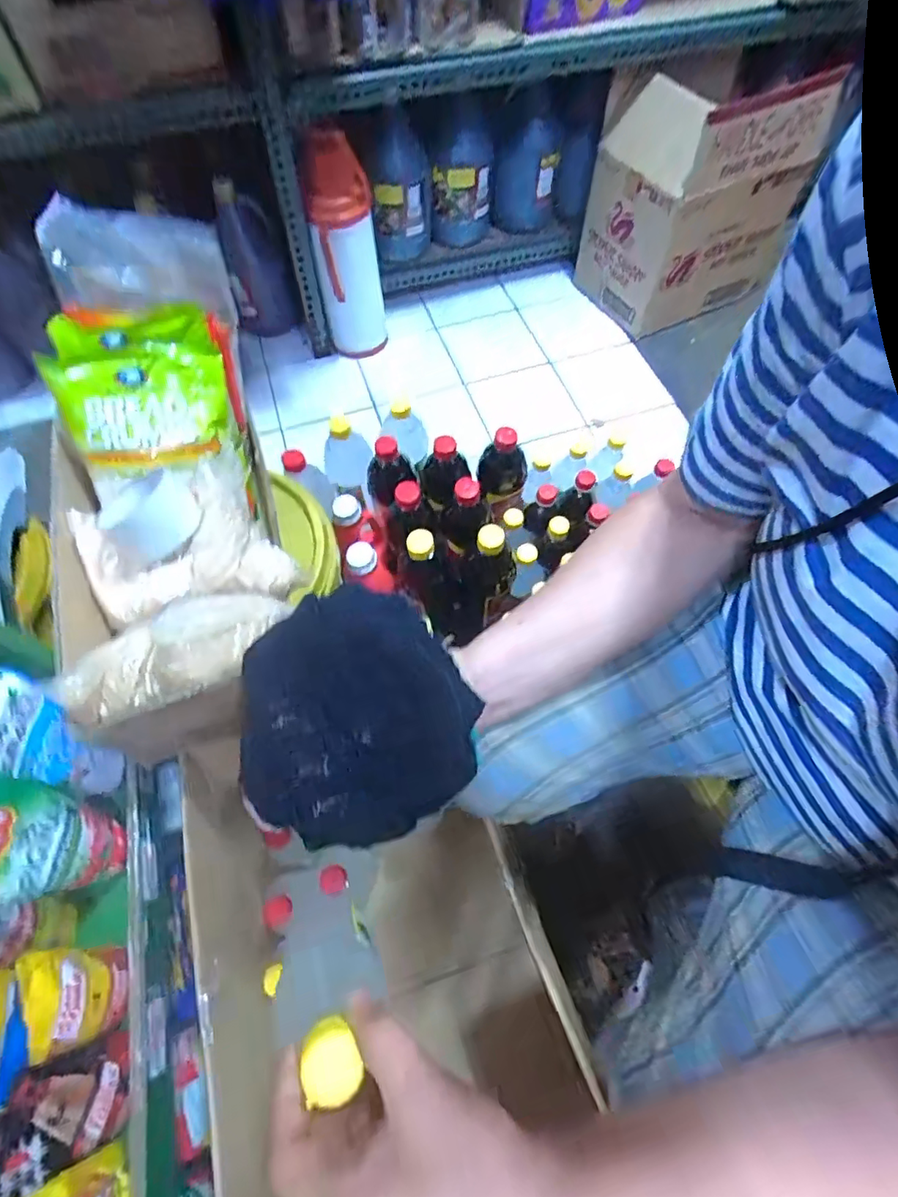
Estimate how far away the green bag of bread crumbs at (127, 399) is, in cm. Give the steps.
Edges: (39, 371), (234, 371)
Physical size ~ 18.8 cm
Size in the image = 234 - 39 = 195 px
Focal length ~ 530 px
Distance = focal length * physical size / size in the image = 530 * 18.8 / 195 = 51.1 cm
